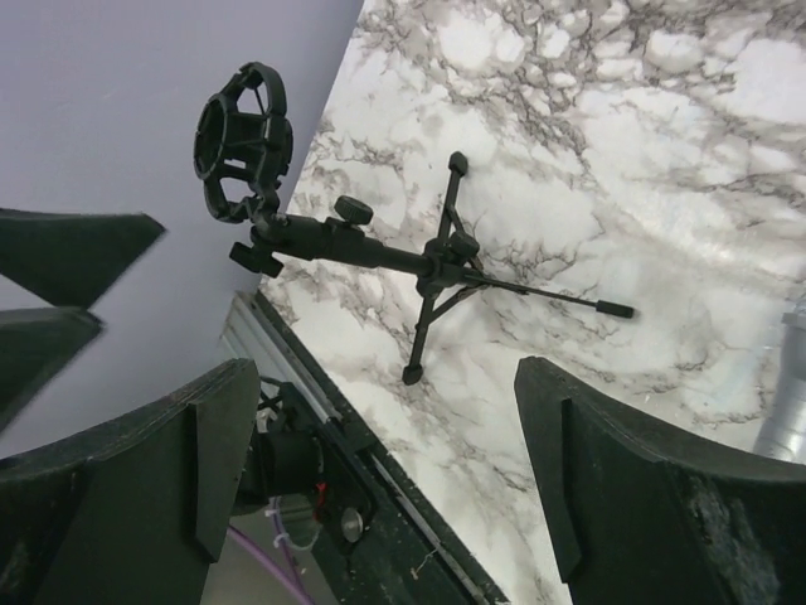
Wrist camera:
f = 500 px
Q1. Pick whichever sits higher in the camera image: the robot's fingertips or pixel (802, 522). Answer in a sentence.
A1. The robot's fingertips are higher in the camera image.

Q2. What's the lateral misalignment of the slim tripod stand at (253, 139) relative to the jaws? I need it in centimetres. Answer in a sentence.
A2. It comes to 7.8cm left.

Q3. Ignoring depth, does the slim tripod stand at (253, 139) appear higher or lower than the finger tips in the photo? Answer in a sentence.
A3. The slim tripod stand at (253, 139) is higher in the photo.

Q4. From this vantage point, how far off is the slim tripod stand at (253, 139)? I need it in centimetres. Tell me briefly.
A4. Depth: 27.7cm.

